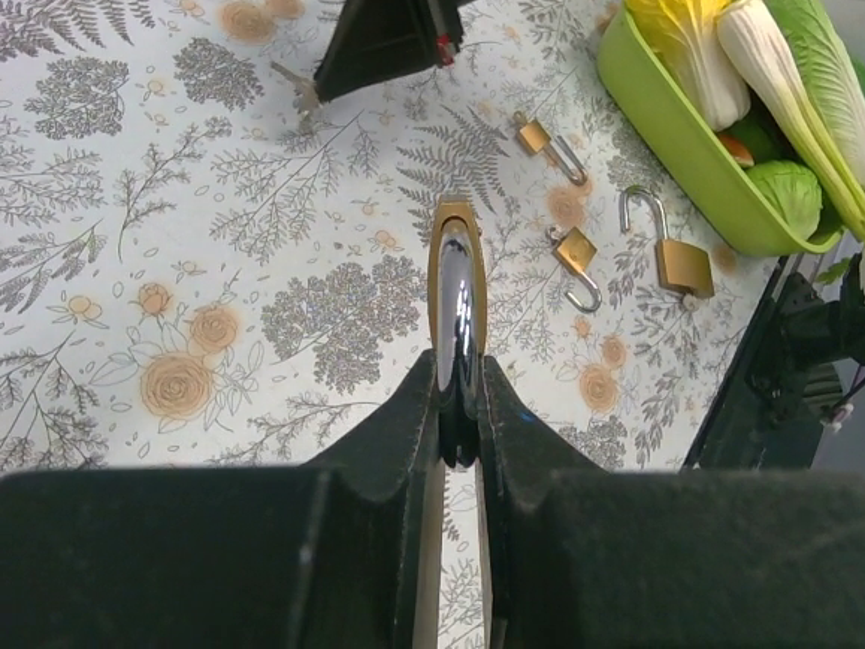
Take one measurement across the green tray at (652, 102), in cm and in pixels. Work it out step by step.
Real size ≈ 30.2 cm
Edge pixels: (599, 48), (804, 252)
Size in pixels = √((804 - 599)² + (252 - 48)²) = 289 px
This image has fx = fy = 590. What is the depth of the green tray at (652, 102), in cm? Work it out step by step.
Distance from the camera = focal length × real size / size in pixels = 590 × 30.2 / 289 = 61.7 cm
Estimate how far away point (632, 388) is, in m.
0.522
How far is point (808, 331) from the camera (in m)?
0.618
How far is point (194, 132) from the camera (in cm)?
40.5
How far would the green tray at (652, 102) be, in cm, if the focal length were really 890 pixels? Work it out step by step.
Distance from the camera = focal length × real size / size in pixels = 890 × 30.2 / 289 = 93.0 cm
